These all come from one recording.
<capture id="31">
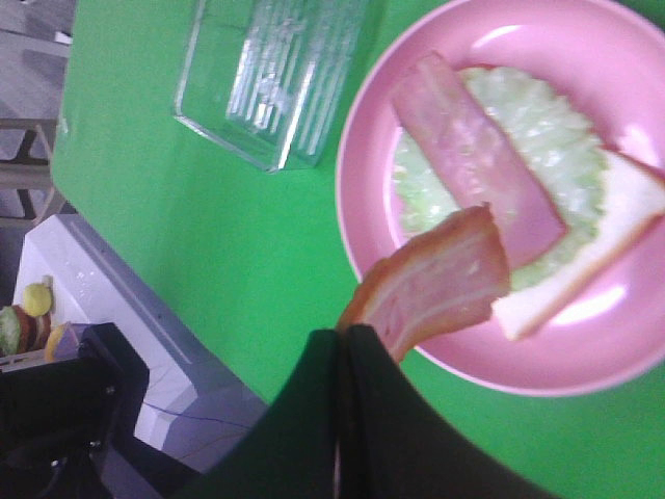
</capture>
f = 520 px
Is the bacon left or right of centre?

right

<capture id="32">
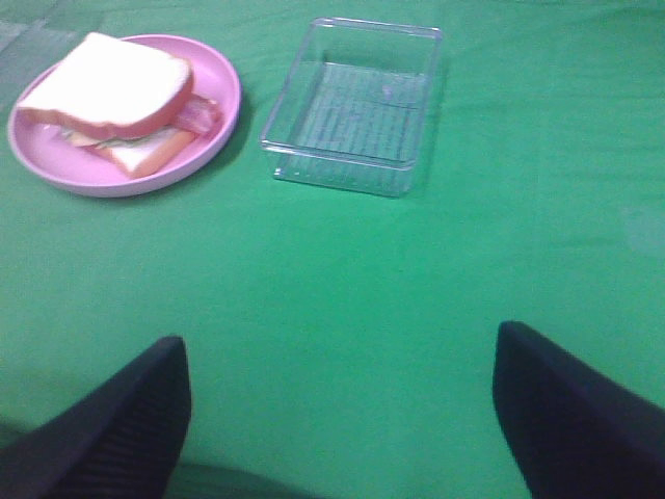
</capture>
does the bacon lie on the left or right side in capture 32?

left

